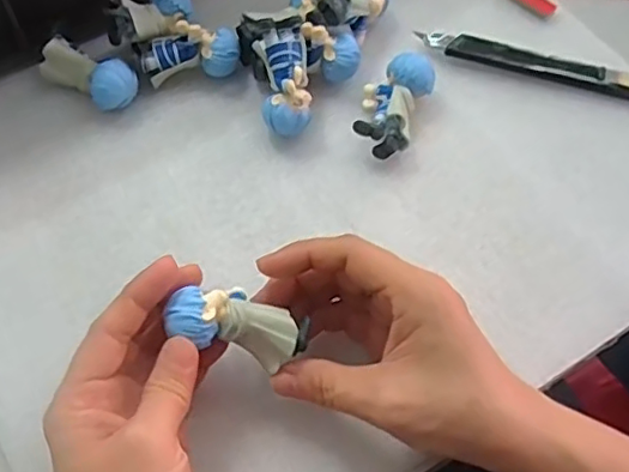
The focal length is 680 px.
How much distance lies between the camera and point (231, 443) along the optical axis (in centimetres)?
31.3

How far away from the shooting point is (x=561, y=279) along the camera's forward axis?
0.361 metres

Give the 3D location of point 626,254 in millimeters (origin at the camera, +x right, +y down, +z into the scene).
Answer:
(161, 10, 368)

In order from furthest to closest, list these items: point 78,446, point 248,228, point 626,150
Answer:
point 626,150 → point 248,228 → point 78,446

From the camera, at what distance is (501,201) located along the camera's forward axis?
378mm

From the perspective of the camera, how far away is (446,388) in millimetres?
274

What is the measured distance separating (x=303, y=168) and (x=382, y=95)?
0.063 meters

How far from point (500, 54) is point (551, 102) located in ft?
0.139

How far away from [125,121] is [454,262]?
204mm

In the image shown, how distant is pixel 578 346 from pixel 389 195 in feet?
0.394

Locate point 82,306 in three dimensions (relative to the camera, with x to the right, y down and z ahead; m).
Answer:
(-0.118, 0.036, 0.338)

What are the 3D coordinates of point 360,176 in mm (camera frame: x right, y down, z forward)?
(25, -33, 382)

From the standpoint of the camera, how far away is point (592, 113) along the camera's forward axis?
0.409 metres

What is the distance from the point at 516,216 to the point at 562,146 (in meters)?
0.057

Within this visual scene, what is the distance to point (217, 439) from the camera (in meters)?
0.313

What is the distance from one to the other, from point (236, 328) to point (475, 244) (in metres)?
0.144

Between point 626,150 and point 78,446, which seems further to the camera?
point 626,150

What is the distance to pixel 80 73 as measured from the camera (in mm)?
384

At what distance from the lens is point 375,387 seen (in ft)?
0.920

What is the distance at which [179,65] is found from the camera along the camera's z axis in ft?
1.286

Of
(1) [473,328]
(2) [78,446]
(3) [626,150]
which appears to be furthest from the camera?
(3) [626,150]

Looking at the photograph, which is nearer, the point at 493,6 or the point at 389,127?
the point at 389,127

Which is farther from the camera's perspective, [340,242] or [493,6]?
[493,6]
